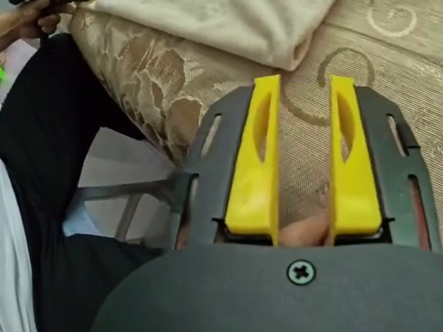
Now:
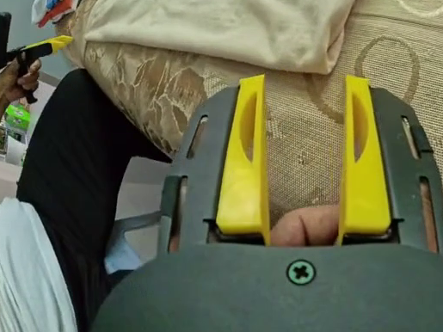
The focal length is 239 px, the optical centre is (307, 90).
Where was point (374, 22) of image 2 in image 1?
[342, 34]
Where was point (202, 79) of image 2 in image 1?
[182, 61]
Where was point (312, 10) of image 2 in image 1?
[288, 13]
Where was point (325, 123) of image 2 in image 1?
[284, 115]
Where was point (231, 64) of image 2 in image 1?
[210, 51]
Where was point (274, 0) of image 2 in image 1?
out of view
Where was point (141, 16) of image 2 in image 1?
out of view
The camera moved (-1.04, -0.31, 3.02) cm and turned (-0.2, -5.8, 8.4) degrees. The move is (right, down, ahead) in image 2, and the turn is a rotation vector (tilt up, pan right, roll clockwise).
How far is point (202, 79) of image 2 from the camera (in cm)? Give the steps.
In image 1: (182, 61)
Lens distortion: too large to triangulate
Depth by eye ≈ 26.2 cm
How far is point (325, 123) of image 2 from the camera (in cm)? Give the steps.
In image 1: (284, 115)
Lens distortion: small
Without the rotation = (284, 115) rotated by (0.2, 5.8, -8.4) degrees = (312, 115)
Disparity in x = 312 − 325 = -13 px
Pixels from centre = 312 − 307 = 5 px
Depth = (focal length × move right − pixels from centre × move ahead) / disparity = (239 × (-1.04) − 5 × 3.02) / (-13) = (-248.56 − 15.1) / (-13) = -263.66 / (-13) = 20.3 cm
